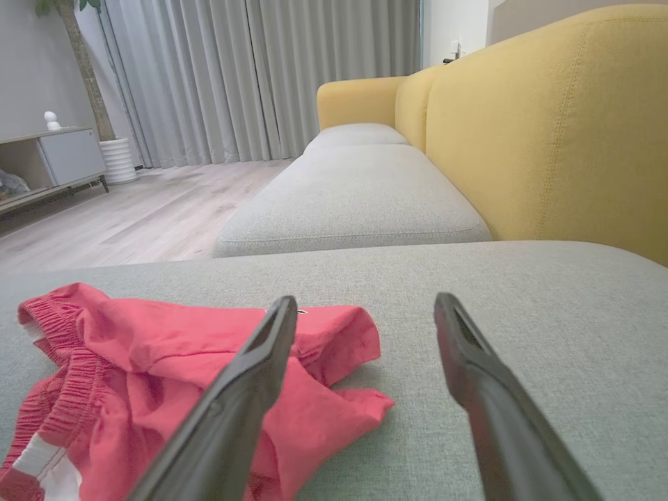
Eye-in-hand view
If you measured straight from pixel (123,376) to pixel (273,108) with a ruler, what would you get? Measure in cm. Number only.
367.4
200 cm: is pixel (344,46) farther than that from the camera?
Yes
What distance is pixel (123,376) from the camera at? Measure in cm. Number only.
21.6
